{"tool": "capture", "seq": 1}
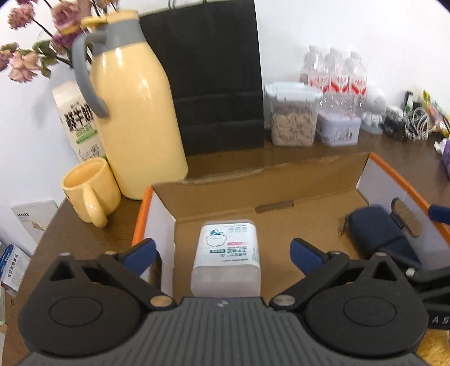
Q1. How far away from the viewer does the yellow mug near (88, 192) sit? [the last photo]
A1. 0.265m

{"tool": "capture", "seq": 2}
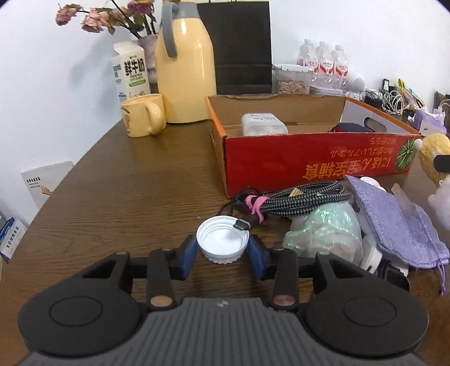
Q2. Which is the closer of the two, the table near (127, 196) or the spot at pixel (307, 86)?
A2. the table near (127, 196)

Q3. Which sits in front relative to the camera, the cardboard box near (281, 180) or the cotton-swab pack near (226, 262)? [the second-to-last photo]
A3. the cotton-swab pack

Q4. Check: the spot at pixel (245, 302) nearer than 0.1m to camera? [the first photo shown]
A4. yes

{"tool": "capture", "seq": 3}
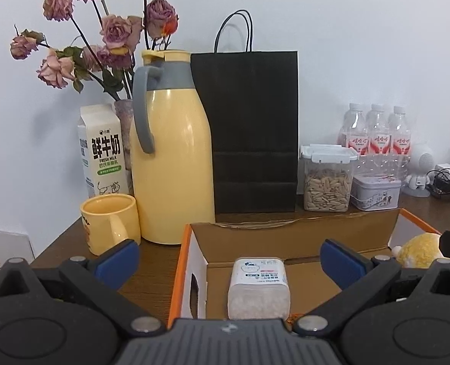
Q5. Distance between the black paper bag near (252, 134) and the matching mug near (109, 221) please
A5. 0.317m

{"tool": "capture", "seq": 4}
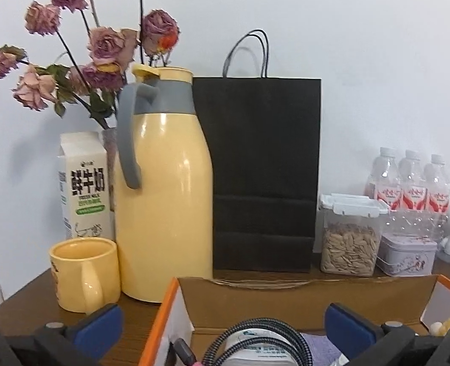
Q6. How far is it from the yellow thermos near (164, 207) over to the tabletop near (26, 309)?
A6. 0.245m

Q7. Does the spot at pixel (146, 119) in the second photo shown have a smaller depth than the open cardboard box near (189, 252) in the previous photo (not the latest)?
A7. no

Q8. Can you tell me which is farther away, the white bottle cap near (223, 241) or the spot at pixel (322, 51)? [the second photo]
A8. the spot at pixel (322, 51)

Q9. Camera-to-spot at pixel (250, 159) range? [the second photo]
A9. 0.201m

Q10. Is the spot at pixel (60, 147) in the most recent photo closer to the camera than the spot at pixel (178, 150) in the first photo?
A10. no

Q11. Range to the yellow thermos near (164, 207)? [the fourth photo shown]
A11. 0.390m

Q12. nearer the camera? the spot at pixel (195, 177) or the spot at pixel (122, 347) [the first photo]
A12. the spot at pixel (122, 347)

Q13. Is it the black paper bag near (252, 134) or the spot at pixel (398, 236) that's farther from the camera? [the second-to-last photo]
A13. the black paper bag near (252, 134)

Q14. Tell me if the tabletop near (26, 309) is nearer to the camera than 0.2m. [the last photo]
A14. no

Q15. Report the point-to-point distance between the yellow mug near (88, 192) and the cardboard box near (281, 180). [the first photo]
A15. 0.279m

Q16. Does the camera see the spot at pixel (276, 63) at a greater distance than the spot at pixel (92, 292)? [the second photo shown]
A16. yes

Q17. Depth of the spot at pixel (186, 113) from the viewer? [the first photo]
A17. 0.414m

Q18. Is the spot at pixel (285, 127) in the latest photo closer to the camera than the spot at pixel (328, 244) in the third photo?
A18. no

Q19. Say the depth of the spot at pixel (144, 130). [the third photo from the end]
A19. 0.410m

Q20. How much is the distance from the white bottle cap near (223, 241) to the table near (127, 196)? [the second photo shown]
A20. 0.161m

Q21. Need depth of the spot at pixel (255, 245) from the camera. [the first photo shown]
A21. 0.207m

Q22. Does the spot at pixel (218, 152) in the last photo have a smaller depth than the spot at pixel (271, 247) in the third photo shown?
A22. no

